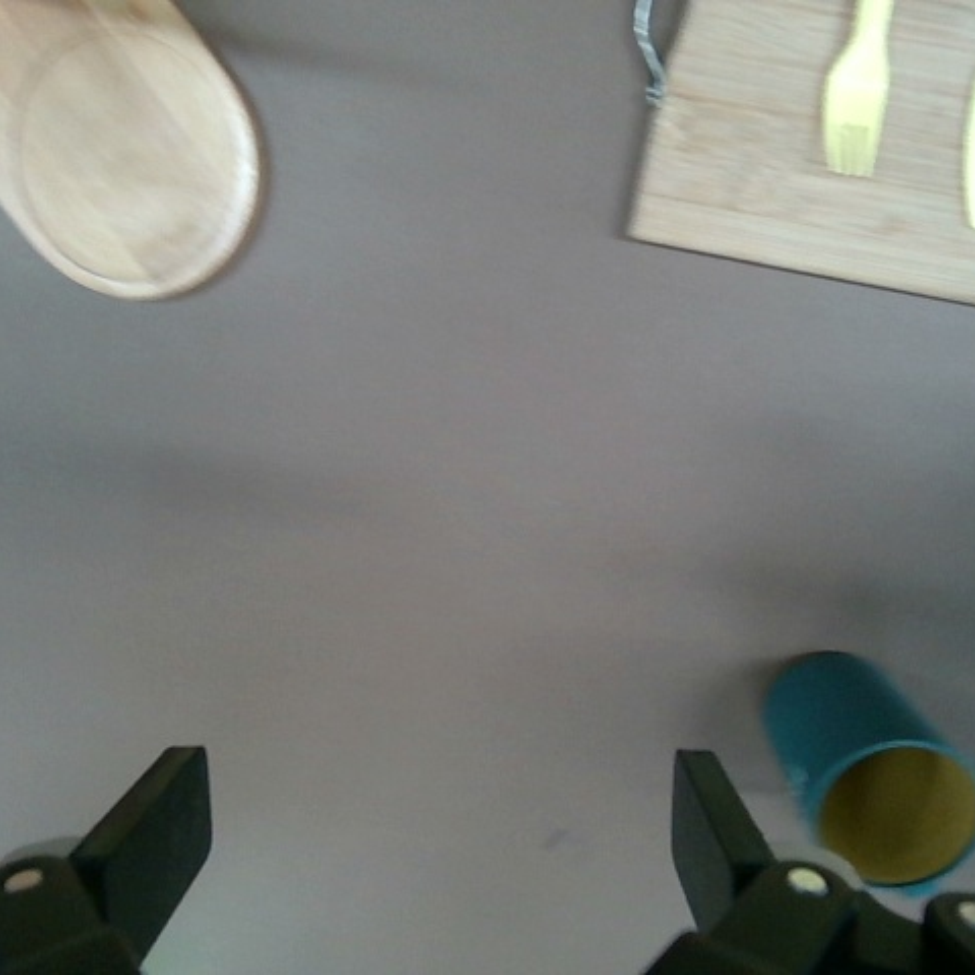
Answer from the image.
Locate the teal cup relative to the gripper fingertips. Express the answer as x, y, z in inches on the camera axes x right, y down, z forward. [9.0, 4.2, 9.1]
